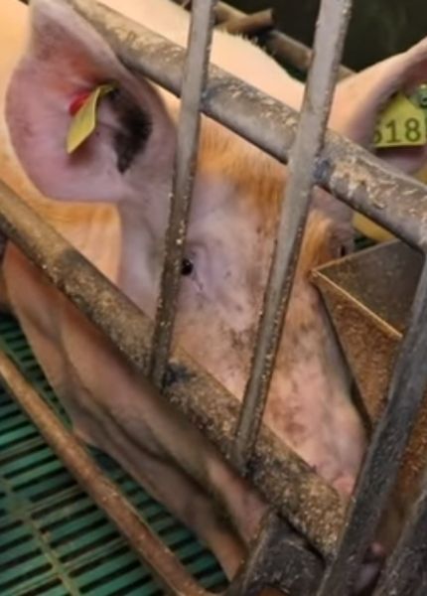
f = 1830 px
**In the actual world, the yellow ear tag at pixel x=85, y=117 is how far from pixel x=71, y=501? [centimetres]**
I'd say 46.6 centimetres.

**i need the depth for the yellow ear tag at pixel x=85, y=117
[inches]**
The depth is 46.8 inches.

